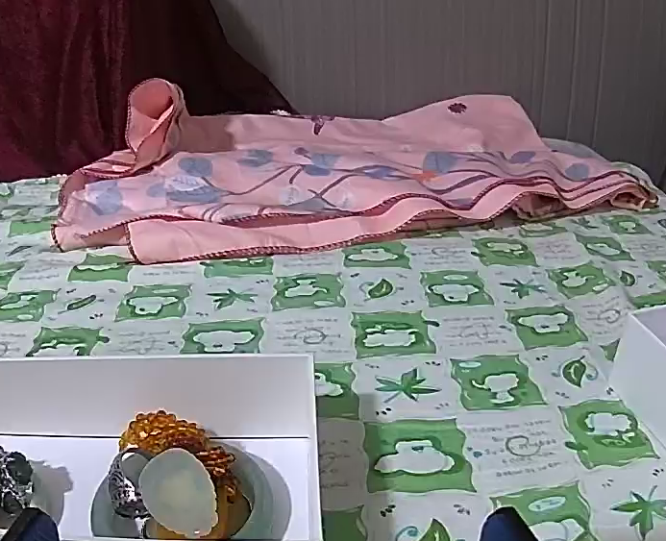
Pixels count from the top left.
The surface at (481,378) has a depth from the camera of 0.287 metres.
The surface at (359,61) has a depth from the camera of 0.750 metres.
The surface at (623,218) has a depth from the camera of 0.492 metres.
